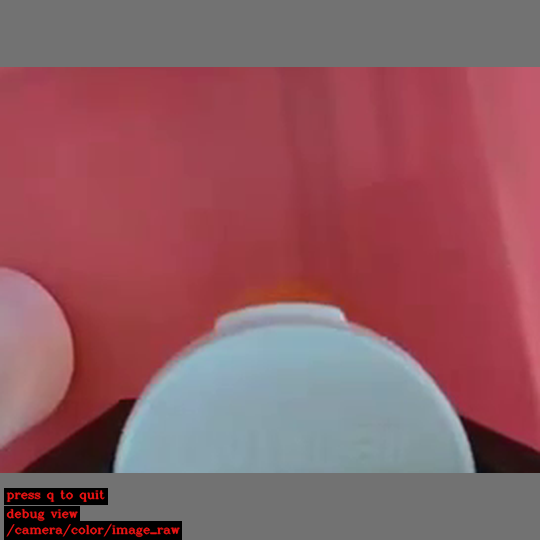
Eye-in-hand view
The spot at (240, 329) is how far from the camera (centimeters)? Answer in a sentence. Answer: In this image, the depth of the spot at (240, 329) is roughly 7.9 cm.
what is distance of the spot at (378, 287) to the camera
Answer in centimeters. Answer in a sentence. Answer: From the viewpoint of this photo, the spot at (378, 287) is 14.3 cm away.
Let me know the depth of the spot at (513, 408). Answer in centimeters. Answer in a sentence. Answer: In this image, the depth of the spot at (513, 408) is roughly 14.2 cm.
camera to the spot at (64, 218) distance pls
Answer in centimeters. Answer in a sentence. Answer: The camera is separated from the spot at (64, 218) by 14.7 cm.
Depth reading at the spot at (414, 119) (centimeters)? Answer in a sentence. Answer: The z-distance from the camera to the spot at (414, 119) is 14.1 cm.
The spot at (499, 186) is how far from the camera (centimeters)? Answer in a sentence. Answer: In this image, the depth of the spot at (499, 186) is roughly 14.1 cm.
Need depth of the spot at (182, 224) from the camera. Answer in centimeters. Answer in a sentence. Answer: The range from the camera to the spot at (182, 224) is 14.6 cm.
